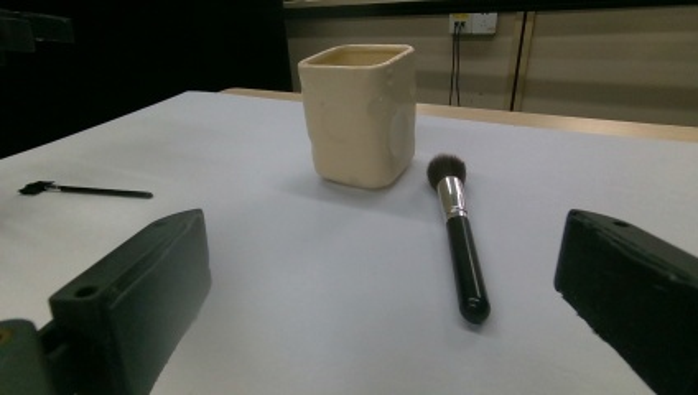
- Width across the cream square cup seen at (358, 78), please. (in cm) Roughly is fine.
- Best guess: 9 cm.
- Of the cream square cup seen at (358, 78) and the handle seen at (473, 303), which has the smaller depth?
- Going with the handle.
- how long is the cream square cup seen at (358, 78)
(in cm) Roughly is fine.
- It measures roughly 13 cm.
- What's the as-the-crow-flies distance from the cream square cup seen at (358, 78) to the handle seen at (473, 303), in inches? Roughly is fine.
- That's roughly 7 in.
